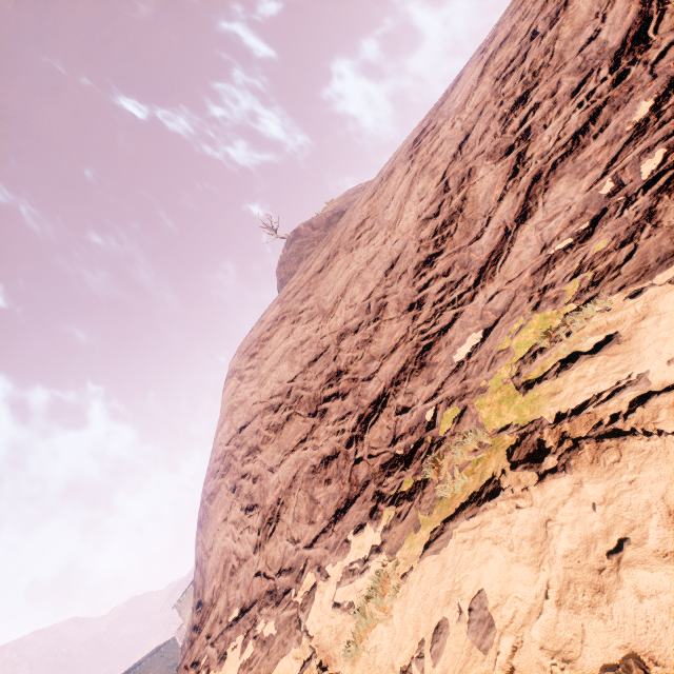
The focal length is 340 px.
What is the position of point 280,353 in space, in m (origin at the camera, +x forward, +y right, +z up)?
(10.63, -1.78, -0.52)

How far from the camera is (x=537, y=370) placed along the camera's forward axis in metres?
2.83

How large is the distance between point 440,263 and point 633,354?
171 inches

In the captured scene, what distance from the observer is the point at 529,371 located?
9.57 feet

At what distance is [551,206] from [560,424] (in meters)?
3.15

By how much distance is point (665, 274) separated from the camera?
220cm

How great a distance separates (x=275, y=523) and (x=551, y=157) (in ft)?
24.2

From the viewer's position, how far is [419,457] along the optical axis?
12.6 feet

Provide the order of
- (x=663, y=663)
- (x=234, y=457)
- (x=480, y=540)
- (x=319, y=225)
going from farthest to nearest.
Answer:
(x=319, y=225) > (x=234, y=457) > (x=480, y=540) > (x=663, y=663)

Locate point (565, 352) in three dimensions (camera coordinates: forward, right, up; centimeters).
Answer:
(259, 175, -12)

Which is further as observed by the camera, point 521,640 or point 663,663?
point 521,640

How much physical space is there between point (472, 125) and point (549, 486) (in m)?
7.52

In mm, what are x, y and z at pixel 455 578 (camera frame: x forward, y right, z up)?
(2146, 755, -1539)

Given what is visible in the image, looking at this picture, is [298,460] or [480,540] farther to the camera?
[298,460]

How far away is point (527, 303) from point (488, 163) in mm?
3739

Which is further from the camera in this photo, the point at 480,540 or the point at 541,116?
the point at 541,116

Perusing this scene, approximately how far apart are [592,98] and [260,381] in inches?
376

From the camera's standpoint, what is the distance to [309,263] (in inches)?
547

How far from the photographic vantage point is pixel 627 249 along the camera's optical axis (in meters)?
2.69

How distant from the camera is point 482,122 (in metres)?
6.72

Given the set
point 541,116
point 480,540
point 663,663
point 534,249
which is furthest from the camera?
point 541,116

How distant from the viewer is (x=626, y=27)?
4.28 meters

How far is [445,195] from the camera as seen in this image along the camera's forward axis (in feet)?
22.7
